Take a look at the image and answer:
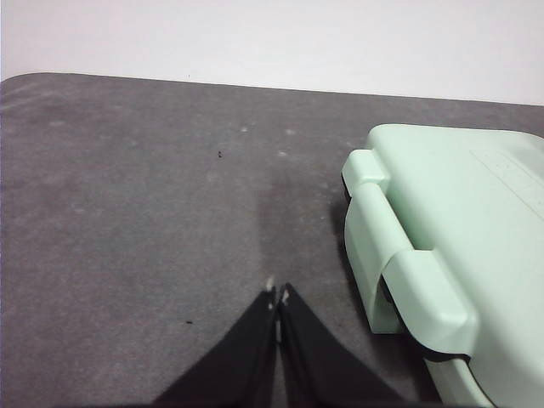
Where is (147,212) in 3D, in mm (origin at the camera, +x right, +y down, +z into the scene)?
(-117, 7, 345)

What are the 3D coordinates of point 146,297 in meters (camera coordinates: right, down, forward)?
(-0.090, 0.063, 0.264)

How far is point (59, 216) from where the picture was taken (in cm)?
33.0

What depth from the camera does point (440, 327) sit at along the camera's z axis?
0.174 meters

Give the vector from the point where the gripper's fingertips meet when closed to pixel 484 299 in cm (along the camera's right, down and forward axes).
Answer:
(9.2, 1.3, 5.2)

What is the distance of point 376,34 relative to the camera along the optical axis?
0.651 metres

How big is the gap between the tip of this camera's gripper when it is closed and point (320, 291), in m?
0.165

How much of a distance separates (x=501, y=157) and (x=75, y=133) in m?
0.450

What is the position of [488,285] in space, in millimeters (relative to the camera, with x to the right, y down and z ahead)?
(97, 37, 179)

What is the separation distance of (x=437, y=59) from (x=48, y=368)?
71.0 cm

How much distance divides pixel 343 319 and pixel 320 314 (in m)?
0.016

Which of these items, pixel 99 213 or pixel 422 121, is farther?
pixel 422 121

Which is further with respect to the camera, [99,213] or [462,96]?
[462,96]

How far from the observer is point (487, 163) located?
0.287m

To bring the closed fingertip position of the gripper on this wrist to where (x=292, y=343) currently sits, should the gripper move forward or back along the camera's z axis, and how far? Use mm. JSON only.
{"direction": "back", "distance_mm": 32}

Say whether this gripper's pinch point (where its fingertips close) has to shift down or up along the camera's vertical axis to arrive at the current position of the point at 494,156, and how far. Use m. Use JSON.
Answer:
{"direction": "up", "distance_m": 0.066}

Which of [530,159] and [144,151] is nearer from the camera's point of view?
[530,159]

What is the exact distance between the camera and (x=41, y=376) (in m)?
0.211

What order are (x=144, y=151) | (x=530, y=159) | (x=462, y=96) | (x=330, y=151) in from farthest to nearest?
(x=462, y=96), (x=330, y=151), (x=144, y=151), (x=530, y=159)

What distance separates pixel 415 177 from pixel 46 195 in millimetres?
318

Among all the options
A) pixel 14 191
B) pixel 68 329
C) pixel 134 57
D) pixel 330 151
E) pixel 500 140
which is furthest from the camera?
pixel 134 57

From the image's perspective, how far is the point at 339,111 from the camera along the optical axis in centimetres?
61.5

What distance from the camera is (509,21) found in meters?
0.650

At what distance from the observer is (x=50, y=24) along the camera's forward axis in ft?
1.991

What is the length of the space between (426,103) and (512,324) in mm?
599

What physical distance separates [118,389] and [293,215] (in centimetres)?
20.3

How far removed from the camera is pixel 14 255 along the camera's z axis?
286 mm
